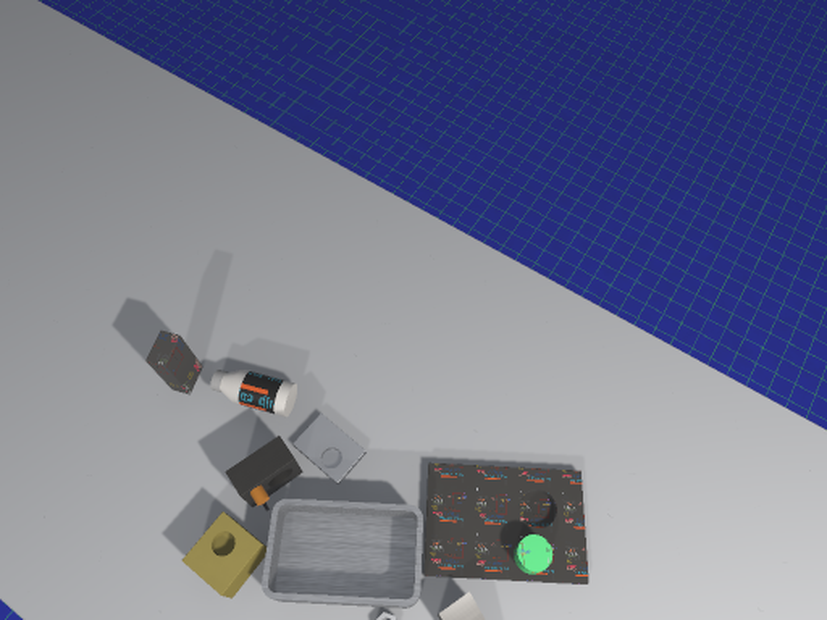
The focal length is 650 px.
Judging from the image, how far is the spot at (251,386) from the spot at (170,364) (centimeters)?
10.9 cm

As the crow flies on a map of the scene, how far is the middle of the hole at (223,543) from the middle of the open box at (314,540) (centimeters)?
14.7 cm

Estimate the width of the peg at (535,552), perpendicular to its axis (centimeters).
4.3 cm

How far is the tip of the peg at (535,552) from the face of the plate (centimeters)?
3.0 cm

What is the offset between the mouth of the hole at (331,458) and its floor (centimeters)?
0.8 cm

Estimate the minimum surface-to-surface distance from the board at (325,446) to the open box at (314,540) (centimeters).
3.1 cm

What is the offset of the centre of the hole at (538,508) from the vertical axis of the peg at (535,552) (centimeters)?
6.0 cm

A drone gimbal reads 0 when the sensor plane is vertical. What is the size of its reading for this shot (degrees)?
63°

